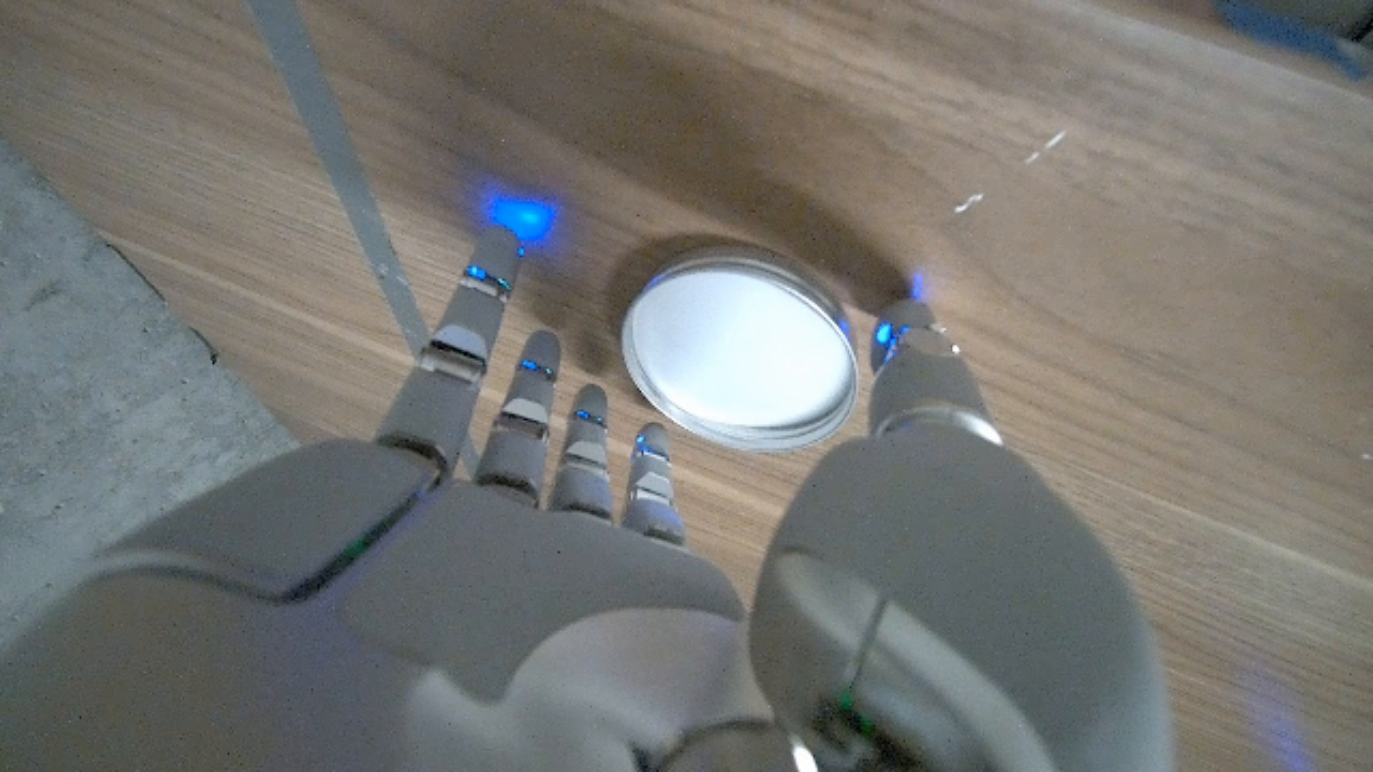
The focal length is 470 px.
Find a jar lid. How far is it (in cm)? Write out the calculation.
Pixel: (739, 350)
Edge pixels: (639, 296), (853, 411)
Size in pixels = sqrt((853 - 639)^2 + (411 - 296)^2) = 243 px
True size: about 8.1 cm
Distance = focal length * true size / size in pixels = 470 * 8.1 / 243 = 15.7 cm
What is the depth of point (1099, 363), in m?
0.132
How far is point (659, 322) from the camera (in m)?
0.164
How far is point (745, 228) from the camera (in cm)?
13.7
